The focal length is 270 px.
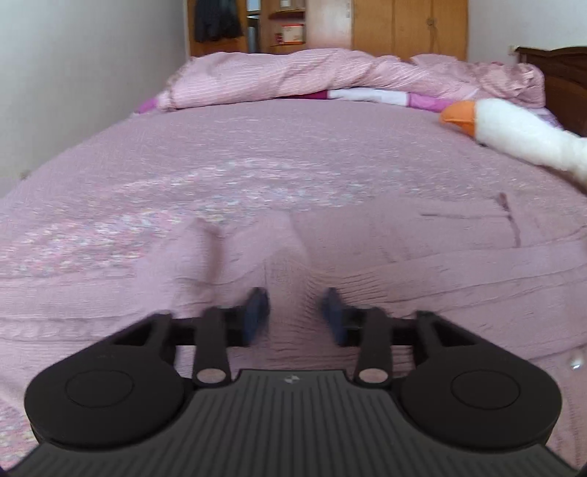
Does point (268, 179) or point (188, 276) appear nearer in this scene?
point (188, 276)

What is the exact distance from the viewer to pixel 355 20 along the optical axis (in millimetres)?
1987

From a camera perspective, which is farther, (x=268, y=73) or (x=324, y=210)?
(x=268, y=73)

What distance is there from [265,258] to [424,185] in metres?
0.232

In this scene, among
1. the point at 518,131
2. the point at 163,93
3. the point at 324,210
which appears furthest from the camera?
the point at 163,93

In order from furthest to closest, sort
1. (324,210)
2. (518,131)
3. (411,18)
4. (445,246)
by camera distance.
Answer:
(411,18) > (518,131) > (324,210) > (445,246)

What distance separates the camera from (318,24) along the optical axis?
6.758ft

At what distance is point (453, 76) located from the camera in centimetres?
93.9

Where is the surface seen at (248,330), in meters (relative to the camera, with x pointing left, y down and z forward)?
(0.017, 0.036, 0.095)

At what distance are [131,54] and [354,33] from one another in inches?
80.64

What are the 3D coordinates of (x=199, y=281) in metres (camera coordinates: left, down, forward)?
(0.061, 0.033, 0.167)

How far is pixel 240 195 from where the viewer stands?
282 mm

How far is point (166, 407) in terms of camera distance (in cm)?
4.5

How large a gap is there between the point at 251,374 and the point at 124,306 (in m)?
0.150

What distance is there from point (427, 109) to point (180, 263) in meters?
0.999

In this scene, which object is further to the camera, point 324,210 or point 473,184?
point 473,184

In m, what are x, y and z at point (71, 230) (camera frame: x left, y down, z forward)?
(0.248, 0.001, 0.232)

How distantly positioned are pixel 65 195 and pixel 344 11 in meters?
2.704

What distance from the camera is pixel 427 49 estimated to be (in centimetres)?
206.4

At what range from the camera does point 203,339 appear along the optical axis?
0.248ft

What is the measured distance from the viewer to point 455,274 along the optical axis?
7.34 inches

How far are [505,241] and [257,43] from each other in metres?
3.238

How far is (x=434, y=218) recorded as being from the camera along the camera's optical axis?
9.92 inches
